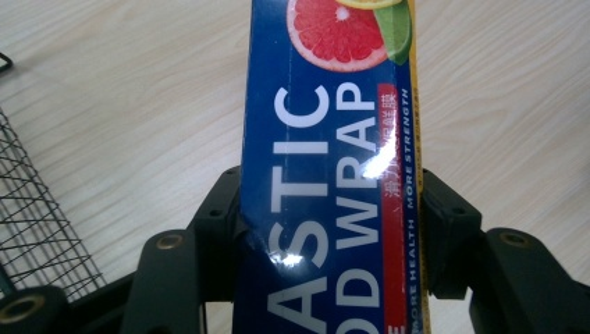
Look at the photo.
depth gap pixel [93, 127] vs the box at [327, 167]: 15.8 cm
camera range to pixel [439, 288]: 7.6 cm
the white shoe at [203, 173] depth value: Not found
